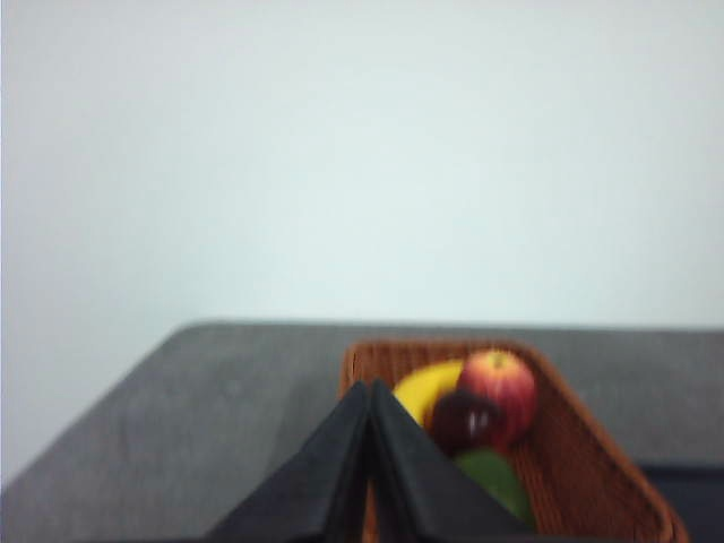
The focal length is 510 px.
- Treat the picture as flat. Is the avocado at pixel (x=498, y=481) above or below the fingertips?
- The avocado at pixel (x=498, y=481) appears below the fingertips in the picture.
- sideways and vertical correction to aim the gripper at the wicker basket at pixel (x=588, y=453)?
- 14.8 centimetres to the right and 16.9 centimetres down should do it.
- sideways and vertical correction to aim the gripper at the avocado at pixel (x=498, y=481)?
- 7.2 centimetres to the right and 14.5 centimetres down should do it.
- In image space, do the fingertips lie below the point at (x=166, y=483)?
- No.
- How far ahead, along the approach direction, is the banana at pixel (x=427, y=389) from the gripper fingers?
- Roughly 25.6 centimetres.
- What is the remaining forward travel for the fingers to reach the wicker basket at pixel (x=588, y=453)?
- Something like 18.2 centimetres.
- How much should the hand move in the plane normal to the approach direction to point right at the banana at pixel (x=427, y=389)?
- To center the banana at pixel (x=427, y=389) on the tool axis, the gripper moves 4.5 centimetres to the right and 16.7 centimetres down.
